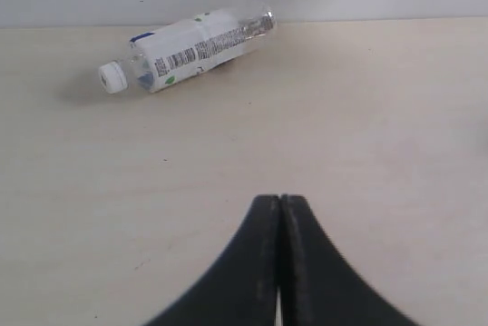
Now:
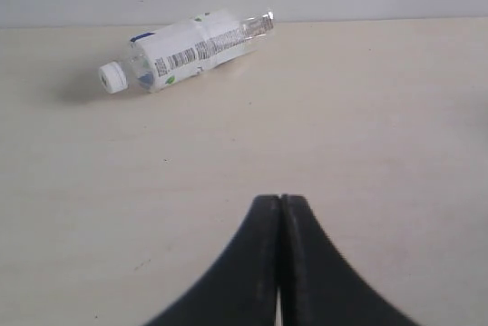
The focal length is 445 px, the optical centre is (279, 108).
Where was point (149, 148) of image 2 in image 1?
[149, 148]
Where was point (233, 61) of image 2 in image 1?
[233, 61]
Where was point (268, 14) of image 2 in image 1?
[267, 14]
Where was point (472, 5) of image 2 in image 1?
[472, 5]
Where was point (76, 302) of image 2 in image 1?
[76, 302]
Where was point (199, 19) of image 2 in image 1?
[198, 19]
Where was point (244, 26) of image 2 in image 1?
[244, 26]
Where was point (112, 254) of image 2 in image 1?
[112, 254]
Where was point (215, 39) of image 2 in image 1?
[215, 39]
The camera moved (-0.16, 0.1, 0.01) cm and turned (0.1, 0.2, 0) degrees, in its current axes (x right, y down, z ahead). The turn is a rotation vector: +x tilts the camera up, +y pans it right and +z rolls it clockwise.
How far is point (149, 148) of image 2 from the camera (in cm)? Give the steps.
In image 1: (149, 148)
Lens distortion: small
Without the rotation = (149, 148) rotated by (-0.1, -0.2, 0) degrees = (147, 149)
Disparity in x = 147 - 149 = -2 px, too small to triangulate
Depth ≈ 43.7 cm
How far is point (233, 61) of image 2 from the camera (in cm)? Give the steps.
In image 1: (233, 61)
Lens distortion: small
Without the rotation = (233, 61) rotated by (-0.1, -0.2, 0) degrees = (231, 62)
Disparity in x = 231 - 233 = -2 px, too small to triangulate
Depth ≈ 56.1 cm
